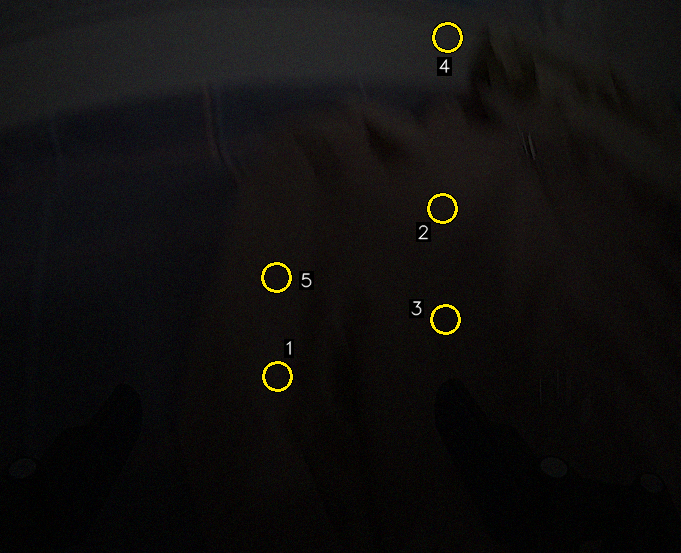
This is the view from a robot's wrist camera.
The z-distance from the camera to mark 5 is 19.5 cm.
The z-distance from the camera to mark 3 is 21.1 cm.
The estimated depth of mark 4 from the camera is 40.3 cm.
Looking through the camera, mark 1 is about 17.1 cm away.
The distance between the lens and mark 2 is 26.6 cm.
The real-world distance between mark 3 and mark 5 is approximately 9.4 cm.
